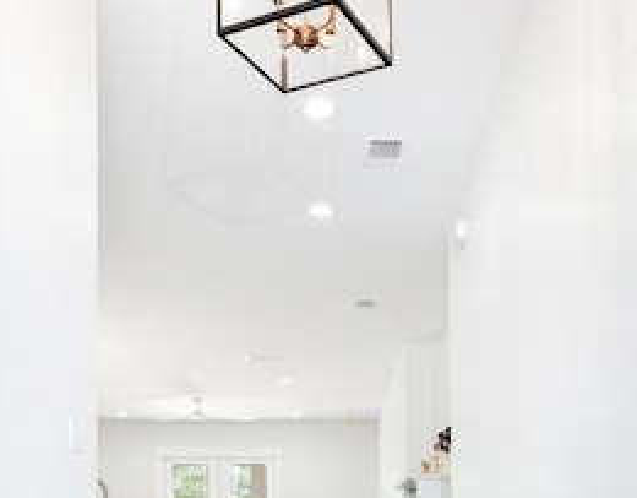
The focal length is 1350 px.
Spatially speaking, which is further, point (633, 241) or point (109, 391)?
point (109, 391)

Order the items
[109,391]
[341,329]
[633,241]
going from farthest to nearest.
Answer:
1. [109,391]
2. [341,329]
3. [633,241]

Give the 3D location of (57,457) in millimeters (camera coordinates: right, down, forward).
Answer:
(-787, 629, 3999)

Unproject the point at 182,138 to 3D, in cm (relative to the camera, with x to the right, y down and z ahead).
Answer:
(-65, -53, 645)

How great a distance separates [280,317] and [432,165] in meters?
3.22

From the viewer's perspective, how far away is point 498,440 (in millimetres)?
5667

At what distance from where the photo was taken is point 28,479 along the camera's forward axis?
361 centimetres

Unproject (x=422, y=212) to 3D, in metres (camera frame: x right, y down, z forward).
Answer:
(0.56, -0.20, 7.39)

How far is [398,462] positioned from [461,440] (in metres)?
5.21

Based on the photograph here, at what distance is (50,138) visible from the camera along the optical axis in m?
4.07

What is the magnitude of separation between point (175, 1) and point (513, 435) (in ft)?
6.95

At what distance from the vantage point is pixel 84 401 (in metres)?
4.43

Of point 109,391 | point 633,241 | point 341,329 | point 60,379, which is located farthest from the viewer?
point 109,391

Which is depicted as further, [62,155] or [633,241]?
[62,155]

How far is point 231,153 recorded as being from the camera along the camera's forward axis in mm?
6625

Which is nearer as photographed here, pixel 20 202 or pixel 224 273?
pixel 20 202

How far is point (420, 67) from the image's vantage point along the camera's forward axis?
5.85m

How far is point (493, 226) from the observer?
5.93 m

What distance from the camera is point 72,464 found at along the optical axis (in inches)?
165

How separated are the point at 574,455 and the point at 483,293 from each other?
2169mm

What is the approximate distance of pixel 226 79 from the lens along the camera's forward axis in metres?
5.91

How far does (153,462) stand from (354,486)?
258 cm

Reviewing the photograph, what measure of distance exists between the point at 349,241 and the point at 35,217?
13.7 ft
